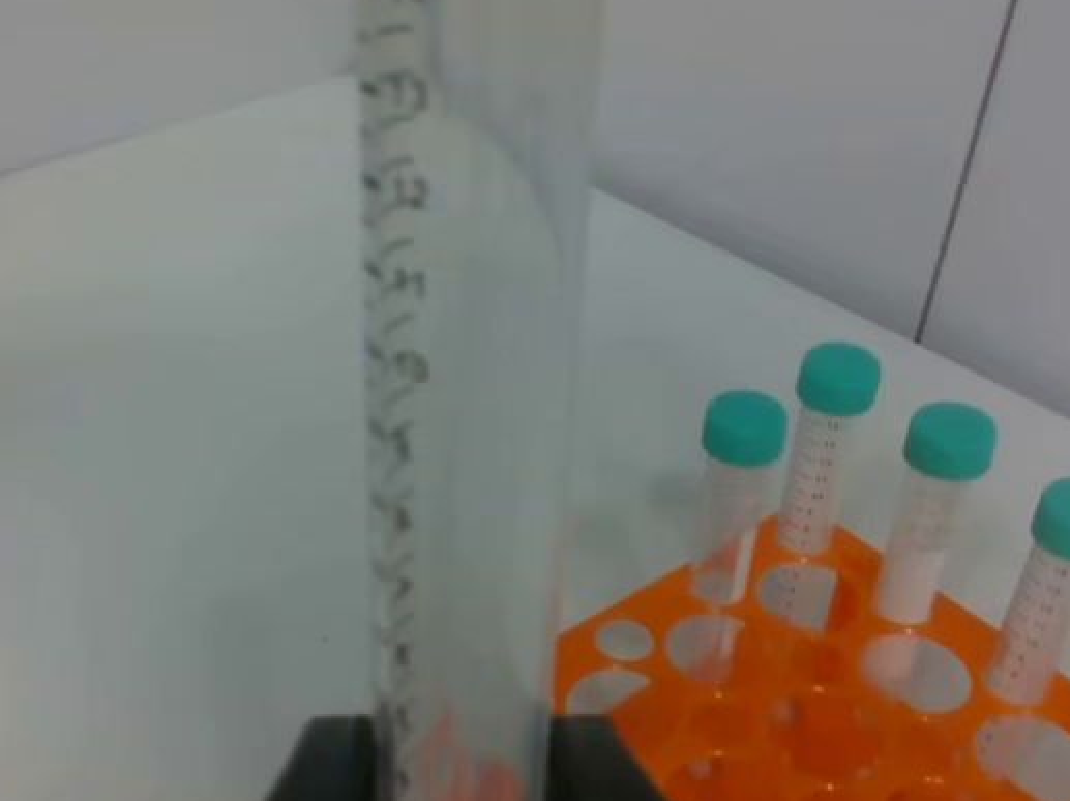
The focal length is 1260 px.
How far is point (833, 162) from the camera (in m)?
0.586
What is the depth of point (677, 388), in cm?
53.9
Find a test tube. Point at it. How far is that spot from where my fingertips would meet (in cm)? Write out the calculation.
Where the fingertips would meet: at (444, 798), depth ~ 12.0 cm
Test tube: at (955, 435), depth ~ 32.8 cm
Forward = object depth - fingertip depth = 32.8 - 12.0 = 20.8 cm
Right of the fingertips ~ 13.6 cm
Down from the fingertips ~ -4.2 cm
Total distance = sqrt(forward**2 + right**2 + down**2) = sqrt(20.8**2 + 13.6**2 + (-4.2)**2) = 25.2 cm
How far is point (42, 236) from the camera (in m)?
0.642
